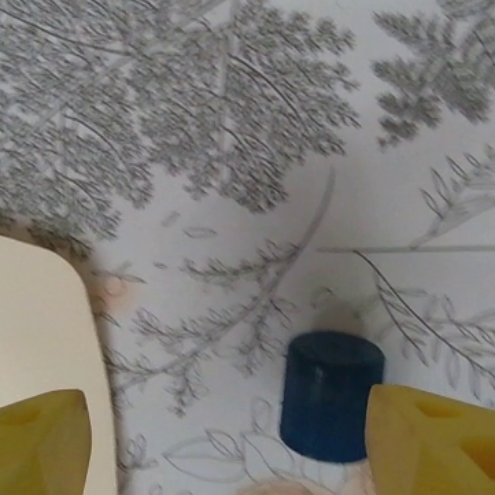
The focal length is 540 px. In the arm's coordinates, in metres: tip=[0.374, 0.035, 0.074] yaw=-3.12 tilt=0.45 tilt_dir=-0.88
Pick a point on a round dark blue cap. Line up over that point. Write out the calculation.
Round dark blue cap: pixel (332, 395)
Spot straight below the gripper: (288, 316)
Gap right in the picture ~ 0.014 m
Gap up in the picture ~ -0.013 m
Picture right, in the arm's axes = (cos(yaw), sin(yaw)) = (cos(-3.12), sin(-3.12)) = (-1.000, -0.022)
Picture up, in the arm's axes = (-sin(yaw), cos(yaw)) = (0.022, -1.000)
Move = gap right * picture right + gap up * picture up = 0.014 * (-1.000, -0.022) + (-0.013) * (0.022, -1.000) = (-0.014, 0.013) m
Target = tip + move = (0.374, 0.035) + (-0.014, 0.013) = (0.360, 0.048) m
Distance to move = sqrt((-0.014)**2 + 0.013**2) = 0.019 m
Lined up before moving (within 0.02 m)? 0.019 < 0.02, so yes
